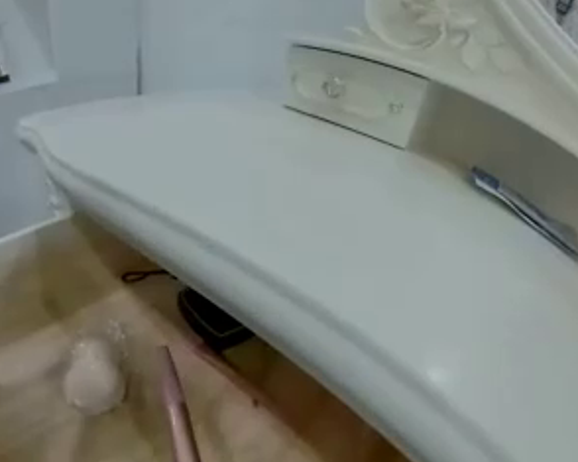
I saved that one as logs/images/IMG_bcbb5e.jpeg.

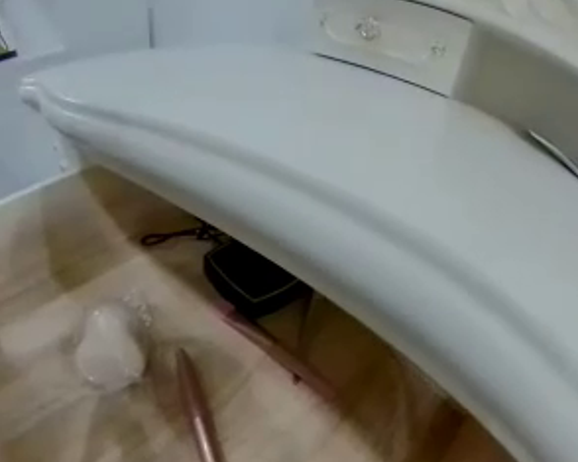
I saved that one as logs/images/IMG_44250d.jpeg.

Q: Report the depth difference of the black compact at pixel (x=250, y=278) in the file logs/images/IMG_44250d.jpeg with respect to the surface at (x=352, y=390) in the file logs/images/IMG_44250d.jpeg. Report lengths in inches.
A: 1.4 in behind.
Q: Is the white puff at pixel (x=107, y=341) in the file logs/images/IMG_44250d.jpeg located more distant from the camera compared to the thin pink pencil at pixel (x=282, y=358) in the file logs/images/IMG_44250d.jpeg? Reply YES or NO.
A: NO
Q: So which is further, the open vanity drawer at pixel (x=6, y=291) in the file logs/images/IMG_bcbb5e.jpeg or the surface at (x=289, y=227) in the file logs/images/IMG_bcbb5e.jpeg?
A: That's the open vanity drawer at pixel (x=6, y=291) in the file logs/images/IMG_bcbb5e.jpeg.
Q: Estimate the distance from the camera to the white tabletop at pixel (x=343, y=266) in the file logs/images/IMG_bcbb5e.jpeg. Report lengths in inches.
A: 4.7 in or so.
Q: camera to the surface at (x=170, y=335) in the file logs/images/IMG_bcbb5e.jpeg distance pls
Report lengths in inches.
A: About 8.8 in.
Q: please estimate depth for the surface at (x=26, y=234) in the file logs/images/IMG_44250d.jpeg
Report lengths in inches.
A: Looks like 6.4 in.
